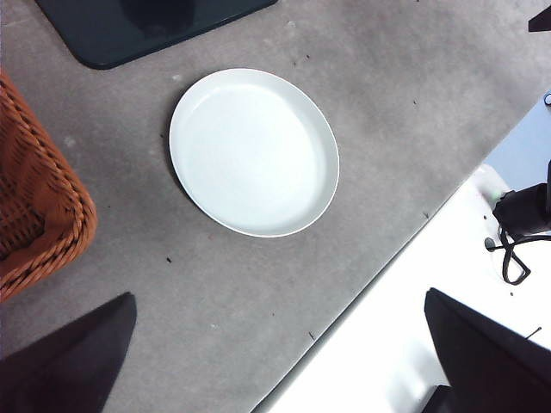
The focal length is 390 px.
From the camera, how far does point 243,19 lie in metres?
0.468

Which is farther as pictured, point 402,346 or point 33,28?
point 402,346

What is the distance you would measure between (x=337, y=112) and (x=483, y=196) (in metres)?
0.245

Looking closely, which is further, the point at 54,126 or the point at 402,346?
the point at 402,346

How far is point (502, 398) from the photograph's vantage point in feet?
0.279

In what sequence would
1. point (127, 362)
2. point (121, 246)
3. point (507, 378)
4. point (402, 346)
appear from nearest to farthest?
point (507, 378)
point (127, 362)
point (121, 246)
point (402, 346)

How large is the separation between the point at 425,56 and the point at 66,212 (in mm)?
527

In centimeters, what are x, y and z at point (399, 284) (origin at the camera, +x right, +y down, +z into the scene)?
(13.5, 9.0, 45.4)

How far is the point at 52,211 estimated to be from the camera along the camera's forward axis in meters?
0.302

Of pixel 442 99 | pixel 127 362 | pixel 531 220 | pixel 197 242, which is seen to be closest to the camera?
pixel 127 362

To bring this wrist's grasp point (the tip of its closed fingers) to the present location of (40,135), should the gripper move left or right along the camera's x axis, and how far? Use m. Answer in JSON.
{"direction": "left", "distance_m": 0.176}

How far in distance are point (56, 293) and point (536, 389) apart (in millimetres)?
337

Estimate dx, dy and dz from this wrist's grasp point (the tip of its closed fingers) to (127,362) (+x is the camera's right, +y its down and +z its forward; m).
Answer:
(-0.128, 0.099, 0.202)

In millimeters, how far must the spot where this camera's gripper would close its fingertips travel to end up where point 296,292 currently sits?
285

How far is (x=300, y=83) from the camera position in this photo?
0.476 m

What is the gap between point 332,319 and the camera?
1.343 feet

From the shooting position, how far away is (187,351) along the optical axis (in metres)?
0.345

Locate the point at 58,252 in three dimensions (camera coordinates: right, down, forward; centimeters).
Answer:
(-15.4, 3.1, 27.0)

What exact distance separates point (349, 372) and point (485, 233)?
0.278 m

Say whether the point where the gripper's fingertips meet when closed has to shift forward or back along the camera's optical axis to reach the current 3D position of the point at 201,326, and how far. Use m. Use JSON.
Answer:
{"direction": "forward", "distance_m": 0.232}

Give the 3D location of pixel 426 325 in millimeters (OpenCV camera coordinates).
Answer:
(167, 137, 453)

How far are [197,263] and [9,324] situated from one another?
15.1cm

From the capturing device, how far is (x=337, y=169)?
44.6 centimetres

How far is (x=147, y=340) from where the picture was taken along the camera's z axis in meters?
0.335

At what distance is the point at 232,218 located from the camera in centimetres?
39.0

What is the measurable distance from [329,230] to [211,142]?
0.160 m

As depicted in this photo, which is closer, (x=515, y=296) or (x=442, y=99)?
(x=515, y=296)
